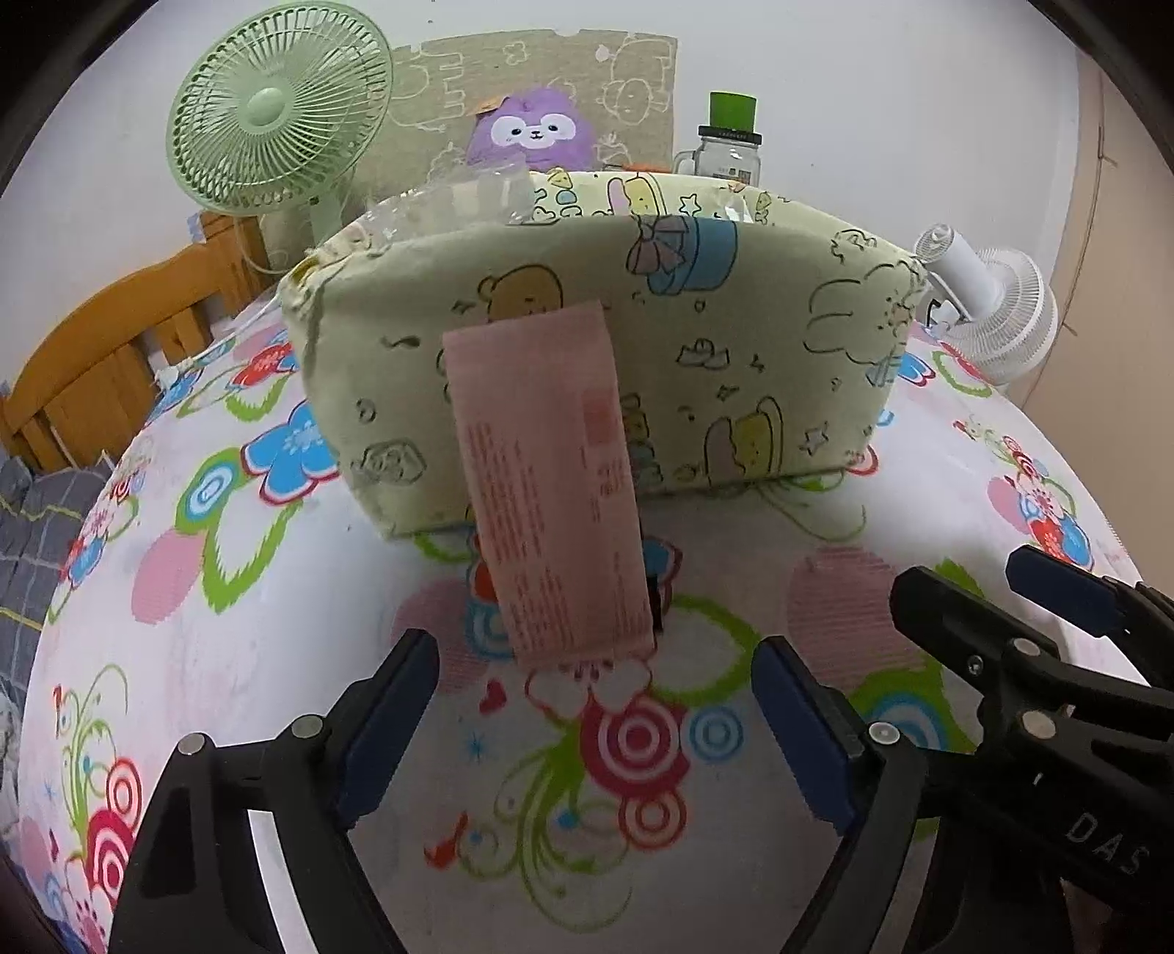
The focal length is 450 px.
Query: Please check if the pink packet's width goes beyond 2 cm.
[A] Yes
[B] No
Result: [A] Yes
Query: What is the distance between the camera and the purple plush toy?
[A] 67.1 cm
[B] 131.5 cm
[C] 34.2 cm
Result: [C] 34.2 cm
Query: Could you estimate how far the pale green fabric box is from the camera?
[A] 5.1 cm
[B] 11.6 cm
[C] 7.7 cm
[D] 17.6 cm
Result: [B] 11.6 cm
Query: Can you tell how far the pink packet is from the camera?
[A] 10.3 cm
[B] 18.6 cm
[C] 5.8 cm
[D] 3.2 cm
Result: [A] 10.3 cm
